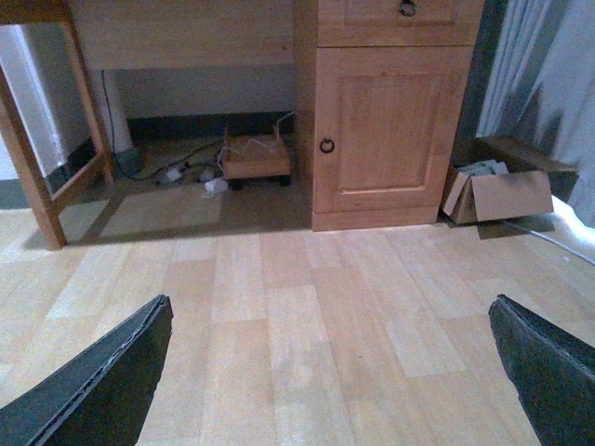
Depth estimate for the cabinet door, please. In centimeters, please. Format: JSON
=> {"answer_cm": 106.3}
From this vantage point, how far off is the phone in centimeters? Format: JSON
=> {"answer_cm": null}
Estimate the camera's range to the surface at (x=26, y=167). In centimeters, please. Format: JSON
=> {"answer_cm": 98.4}
